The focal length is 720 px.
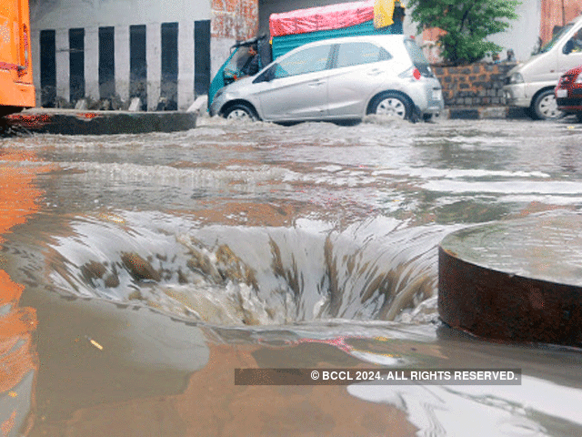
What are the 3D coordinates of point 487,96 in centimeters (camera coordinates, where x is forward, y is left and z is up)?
(1608, -439, 273)

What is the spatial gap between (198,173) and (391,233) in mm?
1913

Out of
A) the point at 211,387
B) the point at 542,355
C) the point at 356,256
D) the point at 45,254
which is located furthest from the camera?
the point at 356,256

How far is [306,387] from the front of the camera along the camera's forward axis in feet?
3.28

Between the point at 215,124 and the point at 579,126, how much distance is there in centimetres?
540

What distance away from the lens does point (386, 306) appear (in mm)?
1943

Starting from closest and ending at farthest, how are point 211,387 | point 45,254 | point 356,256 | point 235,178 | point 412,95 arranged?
point 211,387 < point 45,254 < point 356,256 < point 235,178 < point 412,95

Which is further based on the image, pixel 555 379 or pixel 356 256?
pixel 356 256

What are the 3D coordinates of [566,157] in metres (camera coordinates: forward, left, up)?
(5.22, -2.00, 0.44)

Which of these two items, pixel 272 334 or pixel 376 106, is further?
pixel 376 106

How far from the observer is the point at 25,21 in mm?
6742

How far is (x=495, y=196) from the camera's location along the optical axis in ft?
10.3

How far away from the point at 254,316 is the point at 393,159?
125 inches

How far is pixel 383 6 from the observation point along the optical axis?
47.6 feet

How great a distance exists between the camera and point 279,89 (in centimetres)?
1183

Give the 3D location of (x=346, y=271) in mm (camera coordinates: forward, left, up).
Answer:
(2219, -172, -164)

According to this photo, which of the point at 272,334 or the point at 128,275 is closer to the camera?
the point at 272,334

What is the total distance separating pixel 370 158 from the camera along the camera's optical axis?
200 inches

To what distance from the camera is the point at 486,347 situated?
128 cm

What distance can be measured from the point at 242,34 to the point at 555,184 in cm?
1592

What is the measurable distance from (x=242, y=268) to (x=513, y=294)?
3.51 feet

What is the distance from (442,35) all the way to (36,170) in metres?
15.6

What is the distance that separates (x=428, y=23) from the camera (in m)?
16.8
